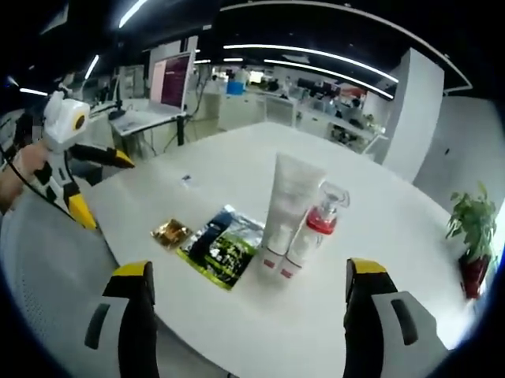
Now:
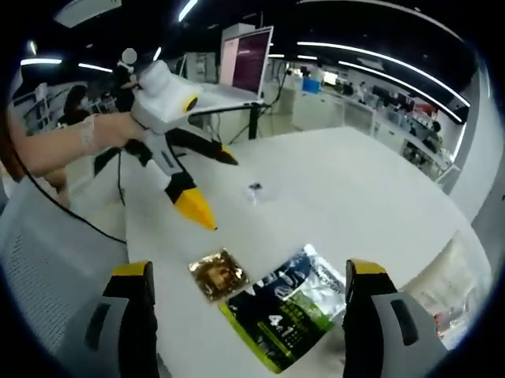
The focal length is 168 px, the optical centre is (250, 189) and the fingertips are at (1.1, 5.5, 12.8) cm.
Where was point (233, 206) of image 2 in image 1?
[173, 192]
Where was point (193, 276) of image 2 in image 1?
[154, 238]
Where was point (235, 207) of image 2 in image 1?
[174, 192]
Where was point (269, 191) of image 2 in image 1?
[197, 180]
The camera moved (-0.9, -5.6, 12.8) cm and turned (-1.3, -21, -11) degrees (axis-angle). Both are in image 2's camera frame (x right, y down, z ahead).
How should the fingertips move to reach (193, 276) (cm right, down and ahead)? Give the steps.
In image 1: (154, 238)
Lens distortion: too large to triangulate
Estimated depth ≈ 19.4 cm
Right of the camera ≈ -7.5 cm
Down from the camera ≈ 11.7 cm
From the fingertips = (right, down, depth) - fingertips = (-7.5, 11.7, 19.4) - (1.1, 5.5, 12.8) = (-8.6, 6.2, 6.6) cm
Would the fingertips close on that exact spot? no
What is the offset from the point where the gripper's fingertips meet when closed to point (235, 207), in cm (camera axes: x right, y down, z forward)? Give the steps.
In image 1: (174, 192)
Lens distortion: small
Corrected for the turn = (174, 192) rotated by (1.3, 21, 11) degrees = (241, 180)
Shift in y = 180 - 207 = -27 px
Pixels from centre = 180 - 189 = -9 px
Depth = (focal length × move down - pixels from centre × move ahead) / shift = (168 × (-5.6) - (-9) × 12.8) / (-27) = (-940.8 - (-115.2)) / (-27) = -825.6 / (-27) = 30.6 cm
Right of the camera = (x - centre x) × depth / focal length = (235 - 250) × 30.6 / 168 = -2.7 cm
Down from the camera = (y - centre y) × depth / focal length = (207 - 189) × 30.6 / 168 = 3.3 cm
From the fingertips = (right, down, depth) - fingertips = (-2.7, 3.3, 30.6) - (1.1, 5.5, 12.8) = (-3.8, -2.2, 17.8) cm
Would the fingertips close on that exact spot? no
